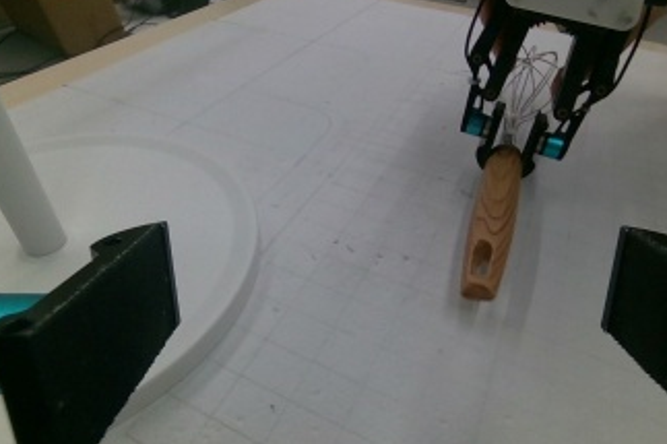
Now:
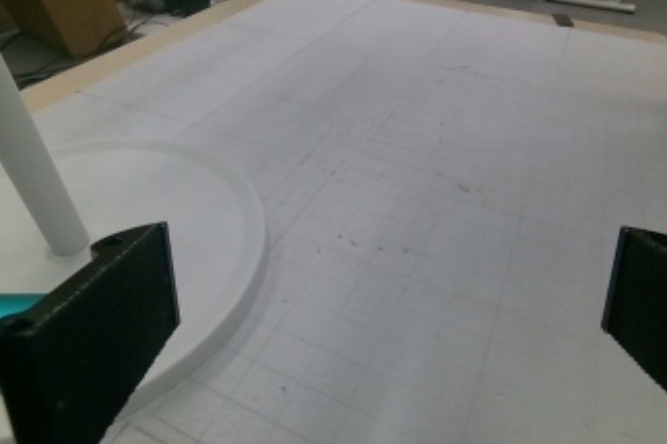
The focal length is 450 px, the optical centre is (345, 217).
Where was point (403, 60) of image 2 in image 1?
[404, 63]
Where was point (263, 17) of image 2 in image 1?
[261, 16]
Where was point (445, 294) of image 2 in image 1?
[447, 305]
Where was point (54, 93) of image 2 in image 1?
[40, 87]
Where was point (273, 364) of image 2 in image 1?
[261, 379]
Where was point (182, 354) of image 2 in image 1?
[162, 367]
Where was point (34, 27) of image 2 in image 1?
[29, 25]
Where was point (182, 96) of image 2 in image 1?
[175, 92]
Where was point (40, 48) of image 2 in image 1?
[35, 46]
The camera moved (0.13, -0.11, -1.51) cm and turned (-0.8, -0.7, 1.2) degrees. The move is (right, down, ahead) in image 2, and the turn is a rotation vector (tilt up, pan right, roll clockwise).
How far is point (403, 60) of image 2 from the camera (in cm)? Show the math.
In image 1: (404, 63)
Lens distortion: small
Corrected for the turn = (404, 63) rotated by (0.8, 0.7, -1.2) degrees = (407, 54)
Parallax in y = 54 - 60 = -6 px, too small to triangulate
Depth by eye ≈ 47.4 cm
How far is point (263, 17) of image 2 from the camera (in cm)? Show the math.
In image 1: (261, 16)
Lens distortion: small
Corrected for the turn = (261, 16) rotated by (0.8, 0.7, -1.2) degrees = (262, 11)
Parallax in y = 11 - 17 = -6 px, too small to triangulate
Depth by eye ≈ 57.2 cm
